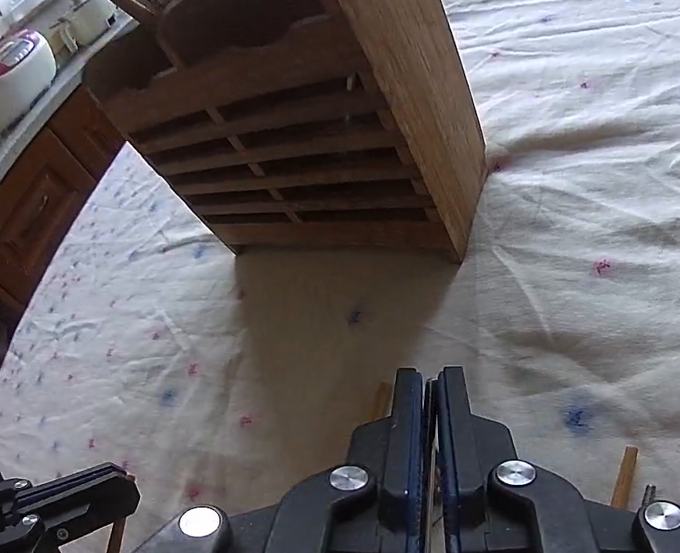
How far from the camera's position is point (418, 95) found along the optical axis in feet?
0.510

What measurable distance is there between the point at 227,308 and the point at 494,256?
0.138 meters

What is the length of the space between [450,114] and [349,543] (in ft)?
0.516

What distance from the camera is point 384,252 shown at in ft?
0.718

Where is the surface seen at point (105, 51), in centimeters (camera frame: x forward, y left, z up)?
(19.2, 11.6, 10.3)

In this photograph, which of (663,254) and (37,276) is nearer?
(663,254)

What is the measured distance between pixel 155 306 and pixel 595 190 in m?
0.250

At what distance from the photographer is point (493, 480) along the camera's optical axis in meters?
0.073

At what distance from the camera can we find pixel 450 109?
17.7 cm

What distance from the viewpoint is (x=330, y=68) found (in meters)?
0.137

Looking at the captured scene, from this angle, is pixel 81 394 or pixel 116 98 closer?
pixel 116 98

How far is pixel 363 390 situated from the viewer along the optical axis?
18.4cm

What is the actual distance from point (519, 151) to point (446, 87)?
0.213 feet

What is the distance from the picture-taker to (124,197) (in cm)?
41.3

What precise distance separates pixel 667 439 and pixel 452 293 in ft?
0.330

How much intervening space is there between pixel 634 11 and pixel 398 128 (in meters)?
0.236

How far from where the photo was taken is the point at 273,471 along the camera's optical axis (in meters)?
0.181

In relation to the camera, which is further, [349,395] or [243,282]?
[243,282]

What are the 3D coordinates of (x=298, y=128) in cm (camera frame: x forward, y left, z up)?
(16.8, 1.6, 5.3)

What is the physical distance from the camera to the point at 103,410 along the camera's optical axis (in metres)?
0.255

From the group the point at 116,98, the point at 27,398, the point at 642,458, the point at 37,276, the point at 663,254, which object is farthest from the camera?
the point at 37,276

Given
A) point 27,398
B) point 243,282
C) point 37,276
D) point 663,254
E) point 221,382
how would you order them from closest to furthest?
point 663,254
point 221,382
point 243,282
point 27,398
point 37,276

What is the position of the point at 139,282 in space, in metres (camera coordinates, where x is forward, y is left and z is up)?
(0.311, 0.139, -0.005)
